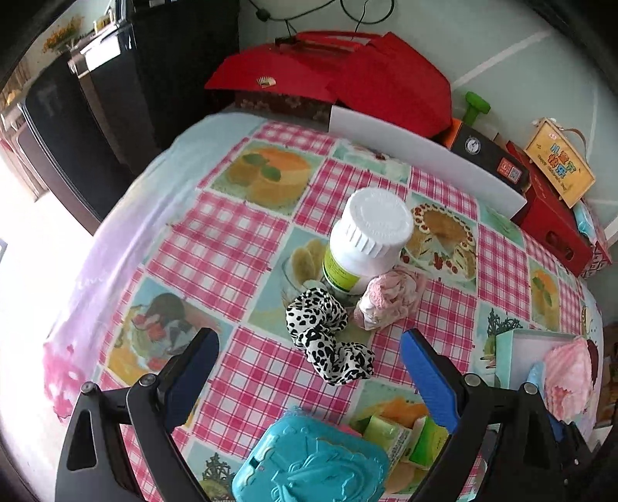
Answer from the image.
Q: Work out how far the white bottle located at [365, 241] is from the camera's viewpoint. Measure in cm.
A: It's 15.0 cm away.
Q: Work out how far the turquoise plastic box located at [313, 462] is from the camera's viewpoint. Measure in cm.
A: It's 9.7 cm away.
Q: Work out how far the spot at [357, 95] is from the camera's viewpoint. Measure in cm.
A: It's 31.8 cm away.
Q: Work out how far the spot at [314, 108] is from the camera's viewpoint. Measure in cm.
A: It's 46.6 cm away.
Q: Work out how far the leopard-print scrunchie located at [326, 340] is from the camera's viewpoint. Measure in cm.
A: It's 17.0 cm away.
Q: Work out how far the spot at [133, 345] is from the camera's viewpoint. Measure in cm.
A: It's 18.5 cm away.
